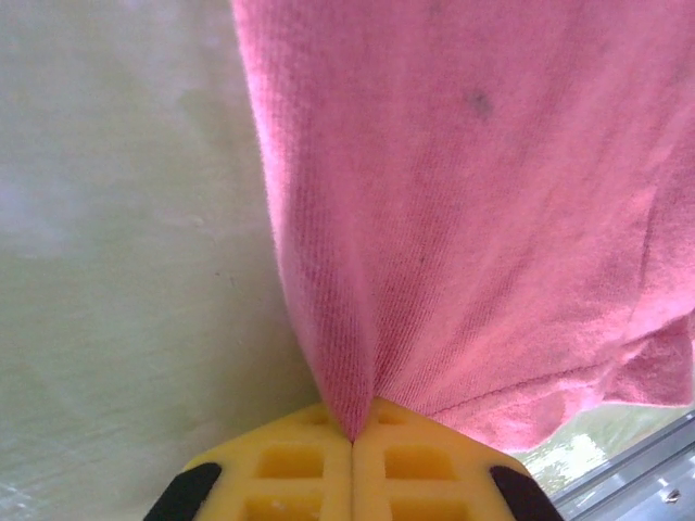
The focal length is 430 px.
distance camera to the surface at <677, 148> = 10 cm.
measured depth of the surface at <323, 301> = 7 cm.
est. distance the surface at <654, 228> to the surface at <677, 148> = 2 cm.
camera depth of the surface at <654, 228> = 11 cm.
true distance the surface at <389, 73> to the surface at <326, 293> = 3 cm.
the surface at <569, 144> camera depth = 8 cm.
